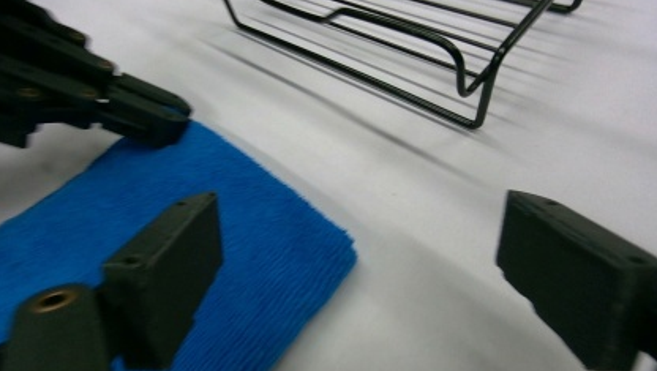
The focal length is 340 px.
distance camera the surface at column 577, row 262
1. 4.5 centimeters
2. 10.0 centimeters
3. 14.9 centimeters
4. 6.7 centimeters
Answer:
4. 6.7 centimeters
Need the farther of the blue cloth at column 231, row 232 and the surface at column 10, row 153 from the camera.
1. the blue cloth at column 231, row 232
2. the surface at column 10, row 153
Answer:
2. the surface at column 10, row 153
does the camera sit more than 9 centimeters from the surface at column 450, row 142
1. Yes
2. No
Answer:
1. Yes
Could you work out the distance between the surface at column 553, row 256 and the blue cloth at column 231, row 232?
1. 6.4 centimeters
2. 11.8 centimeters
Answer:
2. 11.8 centimeters
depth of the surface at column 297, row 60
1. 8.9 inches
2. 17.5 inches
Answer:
1. 8.9 inches
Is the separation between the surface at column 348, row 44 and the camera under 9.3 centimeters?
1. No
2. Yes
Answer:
1. No
